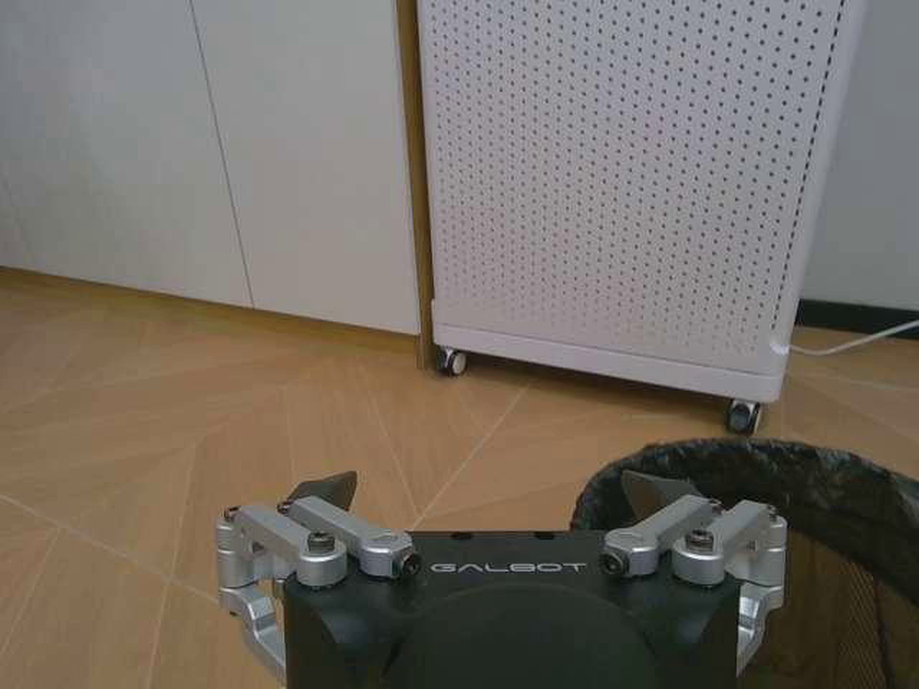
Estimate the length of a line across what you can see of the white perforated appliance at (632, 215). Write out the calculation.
Real size ~ 53.9 cm
Endpoints: (431, 215), (814, 215)
Apparent size = 814 - 431 = 383 px
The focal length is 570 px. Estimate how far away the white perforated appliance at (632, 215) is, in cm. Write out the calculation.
Depth = focal length * real size / apparent size = 570 * 53.9 / 383 = 80.2 cm
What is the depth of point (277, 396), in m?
0.99
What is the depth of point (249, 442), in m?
0.86
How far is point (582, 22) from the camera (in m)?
0.71
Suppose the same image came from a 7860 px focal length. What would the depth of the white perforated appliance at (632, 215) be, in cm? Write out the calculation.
Depth = focal length * real size / apparent size = 7860 * 53.9 / 383 = 1106.1 cm
